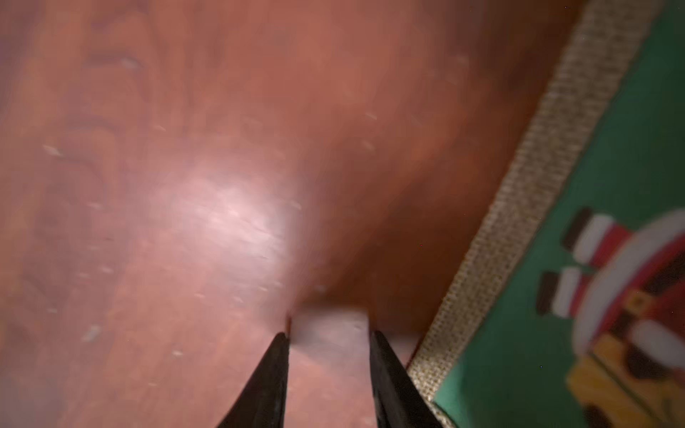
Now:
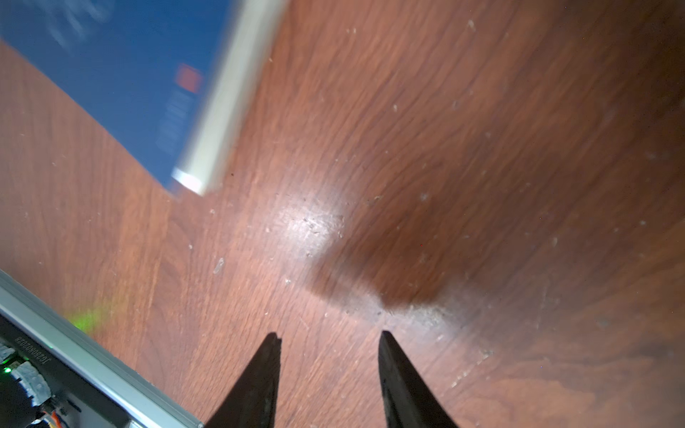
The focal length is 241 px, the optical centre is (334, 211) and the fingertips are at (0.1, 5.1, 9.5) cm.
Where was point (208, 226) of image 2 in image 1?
[77, 290]
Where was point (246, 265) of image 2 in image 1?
[129, 335]
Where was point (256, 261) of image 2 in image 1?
[141, 332]
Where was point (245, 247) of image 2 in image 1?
[128, 317]
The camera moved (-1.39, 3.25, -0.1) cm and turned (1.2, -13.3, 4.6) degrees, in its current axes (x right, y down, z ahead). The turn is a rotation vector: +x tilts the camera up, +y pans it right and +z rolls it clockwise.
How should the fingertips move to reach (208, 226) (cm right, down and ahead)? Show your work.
Match in image 1: (77, 290)
Lens distortion: small
Without the rotation = (77, 290) rotated by (-1.2, 13.3, -4.6) degrees = (179, 296)
Disparity in y = 296 - 226 = 70 px
Pixels from centre = 296 - 211 = 85 px
Depth = (focal length * move down - pixels from centre * move ahead) / disparity = (241 * 3.25 - 85 * (-0.1)) / 70 = (783.25 - (-8.5)) / 70 = 791.75 / 70 = 11.3 cm
Right of the camera = (x - centre x) * depth / focal length = (208 - 334) * 11.3 / 241 = -5.9 cm
Down from the camera = (y - centre y) * depth / focal length = (226 - 211) * 11.3 / 241 = 0.7 cm
Offset = (right, down, depth) - fingertips = (-5.9, 0.7, 11.3) - (0.1, 5.1, 9.5) = (-6.0, -4.4, 1.8) cm
Is that point where the fingertips would close? no
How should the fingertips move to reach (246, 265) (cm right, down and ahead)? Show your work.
Match in image 1: (129, 335)
Lens distortion: small
Without the rotation = (129, 335) rotated by (-1.2, 13.3, -4.6) degrees = (218, 335)
Disparity in y = 335 - 265 = 70 px
Pixels from centre = 335 - 211 = 124 px
Depth = (focal length * move down - pixels from centre * move ahead) / disparity = (241 * 3.25 - 124 * (-0.1)) / 70 = (783.25 - (-12.4)) / 70 = 795.65 / 70 = 11.4 cm
Right of the camera: about -4.2 cm
Down from the camera: about 2.4 cm
Offset = (right, down, depth) - fingertips = (-4.2, 2.4, 11.4) - (0.1, 5.1, 9.5) = (-4.3, -2.7, 1.9) cm
Is that point where the fingertips would close? no
